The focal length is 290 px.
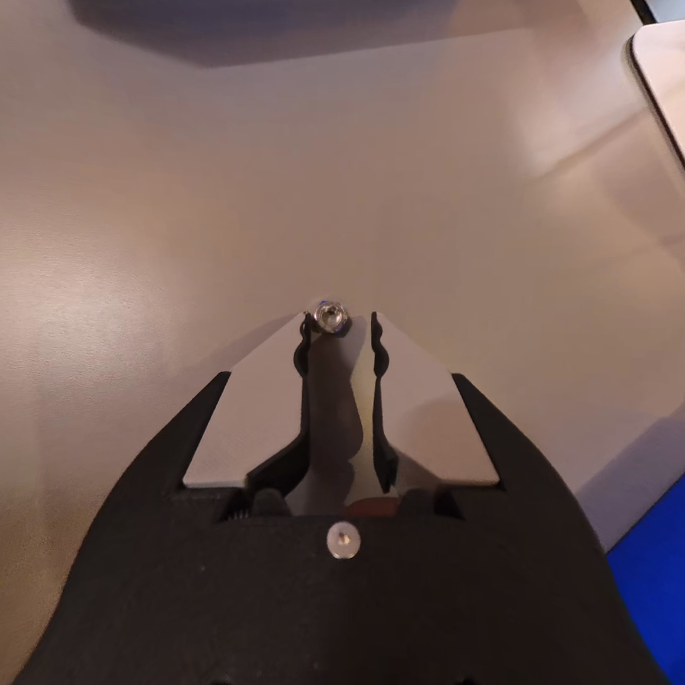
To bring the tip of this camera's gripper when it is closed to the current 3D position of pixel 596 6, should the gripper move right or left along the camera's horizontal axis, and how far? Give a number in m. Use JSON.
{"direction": "right", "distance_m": 0.215}

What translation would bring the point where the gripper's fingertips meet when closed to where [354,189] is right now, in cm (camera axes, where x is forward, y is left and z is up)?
(2.2, -0.8, 7.8)

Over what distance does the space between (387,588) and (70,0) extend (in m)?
0.291

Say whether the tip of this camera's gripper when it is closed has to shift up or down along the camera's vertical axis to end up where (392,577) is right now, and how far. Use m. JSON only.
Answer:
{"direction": "down", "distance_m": 0.051}

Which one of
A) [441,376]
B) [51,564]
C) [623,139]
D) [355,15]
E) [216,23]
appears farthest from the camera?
[623,139]

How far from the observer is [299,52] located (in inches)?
7.05

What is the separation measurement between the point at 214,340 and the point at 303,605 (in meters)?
0.126

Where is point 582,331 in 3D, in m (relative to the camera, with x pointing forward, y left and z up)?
(0.194, -0.163, 0.007)

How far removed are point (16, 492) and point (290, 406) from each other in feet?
0.451

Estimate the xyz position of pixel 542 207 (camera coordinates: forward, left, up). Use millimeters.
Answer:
(202, -141, 95)

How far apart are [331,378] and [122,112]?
179mm

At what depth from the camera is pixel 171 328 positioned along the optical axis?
0.143 metres

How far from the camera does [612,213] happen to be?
0.215 m

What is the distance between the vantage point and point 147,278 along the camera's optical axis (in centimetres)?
14.4

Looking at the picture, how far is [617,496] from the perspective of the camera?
18.2cm

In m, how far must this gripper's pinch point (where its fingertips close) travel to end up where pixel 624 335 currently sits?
0.204

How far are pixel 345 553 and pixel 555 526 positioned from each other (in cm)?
4.1

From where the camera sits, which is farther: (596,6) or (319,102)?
(596,6)

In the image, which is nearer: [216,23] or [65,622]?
[65,622]

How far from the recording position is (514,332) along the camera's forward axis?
0.602 feet

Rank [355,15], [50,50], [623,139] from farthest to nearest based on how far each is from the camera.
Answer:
[623,139]
[355,15]
[50,50]

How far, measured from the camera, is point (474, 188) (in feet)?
0.632

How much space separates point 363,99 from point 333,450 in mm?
216

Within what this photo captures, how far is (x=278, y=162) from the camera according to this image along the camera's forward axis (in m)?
0.167

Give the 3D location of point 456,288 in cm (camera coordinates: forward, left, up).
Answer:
(17.9, -7.1, 3.4)

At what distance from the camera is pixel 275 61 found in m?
0.175

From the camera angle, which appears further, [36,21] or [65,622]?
[36,21]
